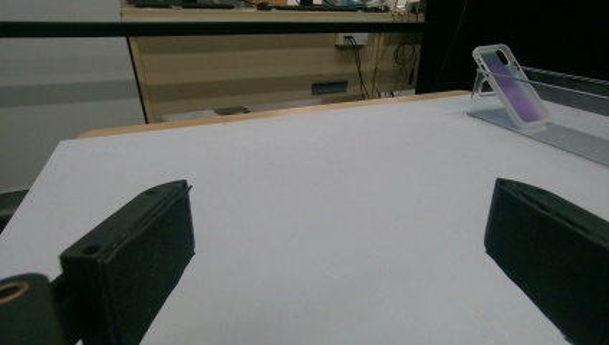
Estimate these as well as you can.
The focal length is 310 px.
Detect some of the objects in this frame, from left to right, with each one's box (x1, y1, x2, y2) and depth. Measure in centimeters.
clear acrylic tray: [468, 66, 609, 167], 37.9 cm
purple phone case: [473, 45, 549, 126], 44.4 cm

